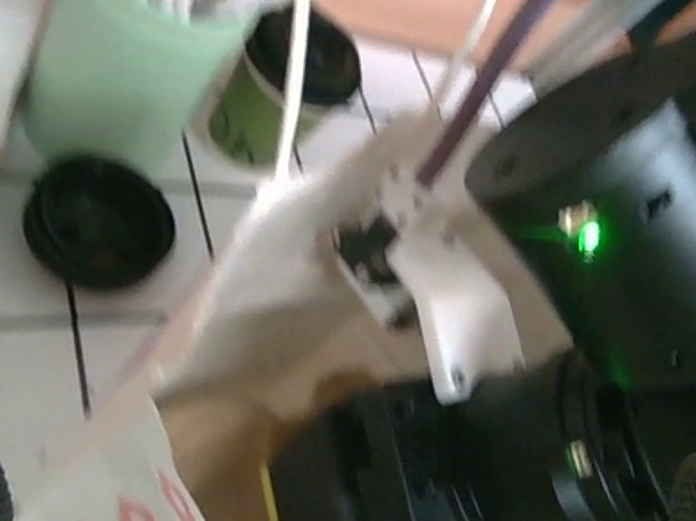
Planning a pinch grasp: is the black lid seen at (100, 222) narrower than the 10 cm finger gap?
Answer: yes
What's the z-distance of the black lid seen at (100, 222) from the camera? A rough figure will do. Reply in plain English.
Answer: The distance between the lens and the black lid seen at (100, 222) is 44 cm.
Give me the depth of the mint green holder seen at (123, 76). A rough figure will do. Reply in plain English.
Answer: The camera sees the mint green holder seen at (123, 76) at a depth of 40 cm.
